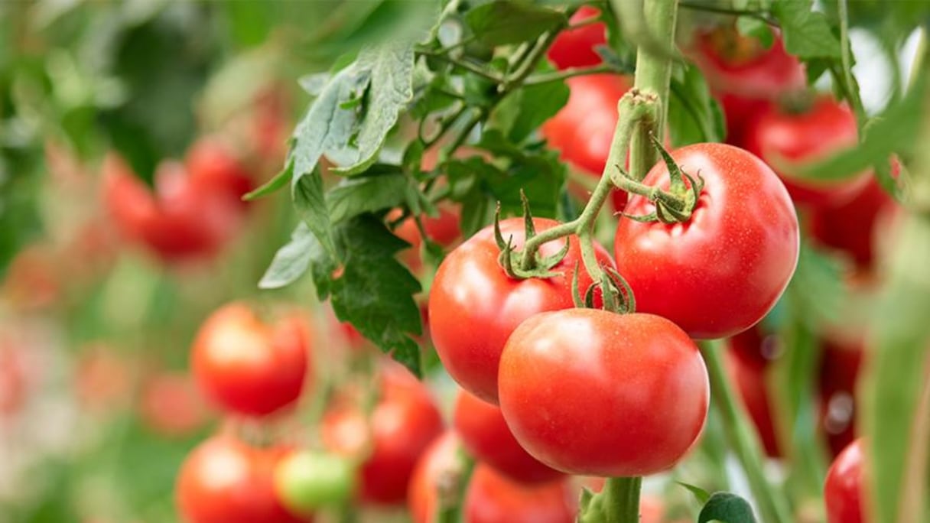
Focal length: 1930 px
Query: The tomato leaf near (726, 509) — depth? Round it. Say it as you would aloud.
Result: Seventy-four centimetres
Query: What is the depth value of the green leaf near (379, 102)? Round it. Say it as you would aloud.
Result: Seventy-three centimetres
Query: Can you estimate how wide the unripe green tomato near (313, 481) actually is? Round it. Say it as you would aloud.
Result: Five centimetres
Query: need width of the tomato calyx near (664, 199)
Round it. Say it as you would aloud.
Result: Three centimetres
Query: Does the ripe tomato near (603, 391) measure less than 20 centimetres from side to side? Write 1 for yes and 0 for no.
Result: 1
